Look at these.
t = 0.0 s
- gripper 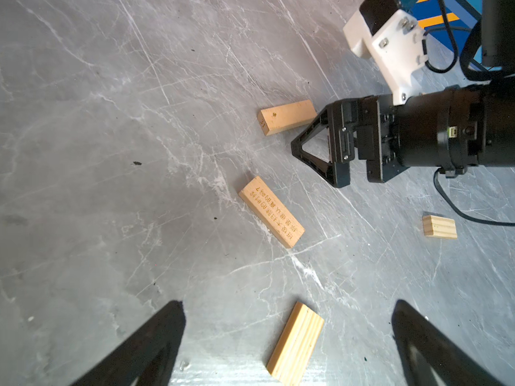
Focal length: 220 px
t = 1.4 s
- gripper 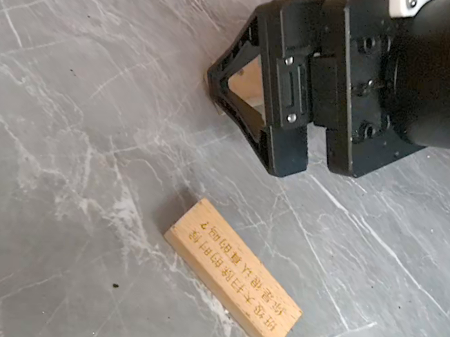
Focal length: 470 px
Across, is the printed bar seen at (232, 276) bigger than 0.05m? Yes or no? no
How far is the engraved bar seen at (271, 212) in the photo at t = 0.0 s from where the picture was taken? roughly 0.22m
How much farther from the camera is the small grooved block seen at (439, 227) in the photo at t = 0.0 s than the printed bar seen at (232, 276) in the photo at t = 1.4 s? 0.11m
